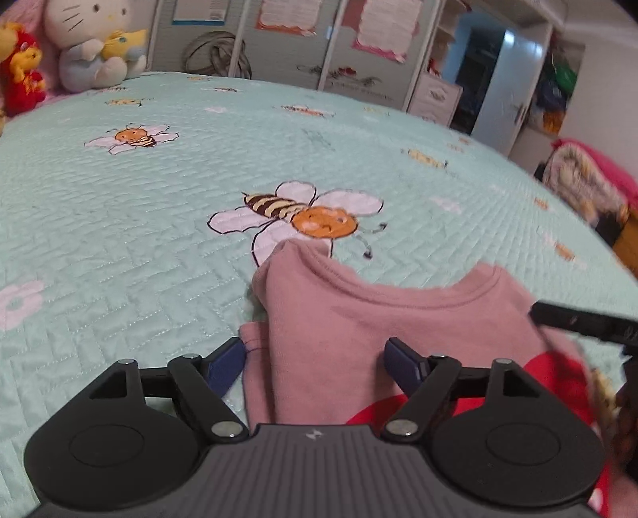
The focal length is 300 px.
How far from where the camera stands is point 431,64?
1.872 metres

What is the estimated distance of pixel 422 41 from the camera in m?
1.677

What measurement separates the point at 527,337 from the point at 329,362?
0.162 m

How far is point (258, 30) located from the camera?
1628 millimetres

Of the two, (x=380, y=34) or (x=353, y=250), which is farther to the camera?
(x=380, y=34)

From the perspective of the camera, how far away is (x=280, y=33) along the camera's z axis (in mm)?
1661

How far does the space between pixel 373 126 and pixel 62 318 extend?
81.0cm

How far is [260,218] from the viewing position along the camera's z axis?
0.257m

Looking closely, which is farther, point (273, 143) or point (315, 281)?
point (273, 143)

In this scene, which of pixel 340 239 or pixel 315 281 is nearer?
pixel 315 281

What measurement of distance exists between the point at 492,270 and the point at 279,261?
206mm

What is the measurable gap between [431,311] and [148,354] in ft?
0.589

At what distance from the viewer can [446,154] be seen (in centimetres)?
73.3

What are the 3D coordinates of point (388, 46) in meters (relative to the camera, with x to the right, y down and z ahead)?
(0.565, -1.691, 1.729)

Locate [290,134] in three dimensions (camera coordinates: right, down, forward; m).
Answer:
(-0.042, -0.244, 0.495)

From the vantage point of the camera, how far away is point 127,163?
0.289 m

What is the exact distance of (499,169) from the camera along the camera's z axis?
870 mm
